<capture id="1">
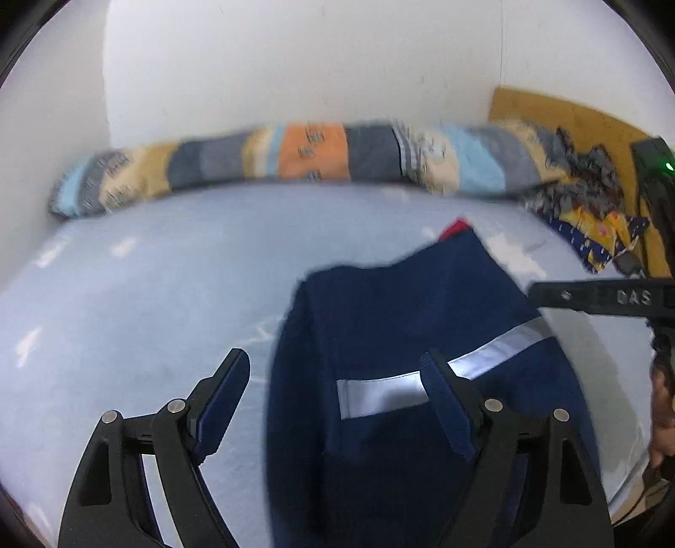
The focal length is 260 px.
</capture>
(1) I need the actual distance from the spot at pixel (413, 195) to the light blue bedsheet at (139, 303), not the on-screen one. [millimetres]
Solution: ~594 millimetres.
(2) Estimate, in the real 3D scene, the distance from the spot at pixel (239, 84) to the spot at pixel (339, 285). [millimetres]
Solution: ~1125 millimetres.
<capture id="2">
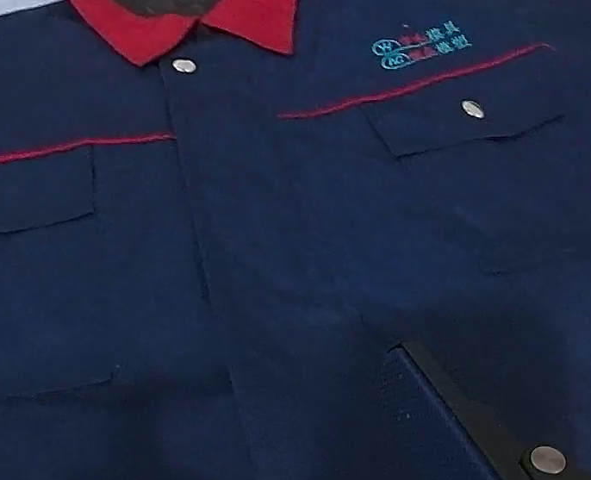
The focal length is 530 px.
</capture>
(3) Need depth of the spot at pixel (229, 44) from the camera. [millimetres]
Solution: ~325 millimetres.
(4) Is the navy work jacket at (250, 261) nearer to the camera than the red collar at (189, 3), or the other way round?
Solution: The navy work jacket.
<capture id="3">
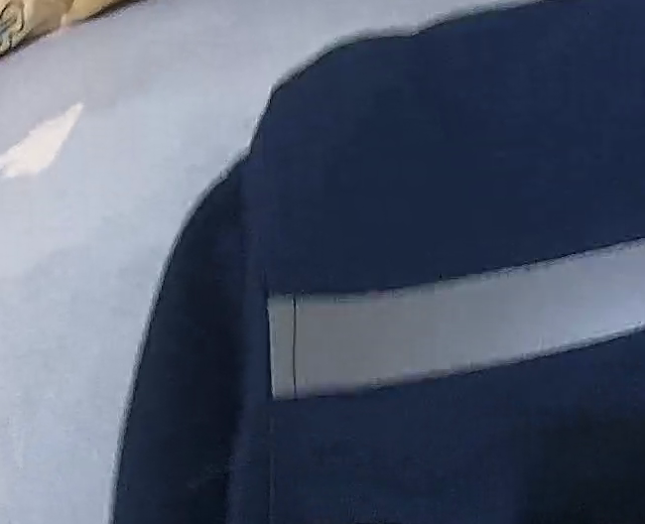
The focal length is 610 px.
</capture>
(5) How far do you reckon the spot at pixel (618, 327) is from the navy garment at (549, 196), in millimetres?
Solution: ~45 millimetres.
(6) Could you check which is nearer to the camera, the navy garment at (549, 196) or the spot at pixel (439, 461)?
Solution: The spot at pixel (439, 461).
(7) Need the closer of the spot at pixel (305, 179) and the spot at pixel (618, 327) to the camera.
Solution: The spot at pixel (618, 327).
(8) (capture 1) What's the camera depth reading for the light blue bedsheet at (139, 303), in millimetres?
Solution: ~288 millimetres.
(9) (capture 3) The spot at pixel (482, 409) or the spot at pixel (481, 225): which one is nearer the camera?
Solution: The spot at pixel (482, 409).
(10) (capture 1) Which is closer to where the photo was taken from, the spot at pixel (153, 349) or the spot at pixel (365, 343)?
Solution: The spot at pixel (365, 343).
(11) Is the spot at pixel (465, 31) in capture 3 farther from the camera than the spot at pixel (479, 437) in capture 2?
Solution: Yes.
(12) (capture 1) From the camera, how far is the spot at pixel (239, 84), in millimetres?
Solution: ~823 millimetres.
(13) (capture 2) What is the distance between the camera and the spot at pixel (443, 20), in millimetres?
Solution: ~348 millimetres.
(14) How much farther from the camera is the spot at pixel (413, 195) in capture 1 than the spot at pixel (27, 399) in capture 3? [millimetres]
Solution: 344 millimetres.
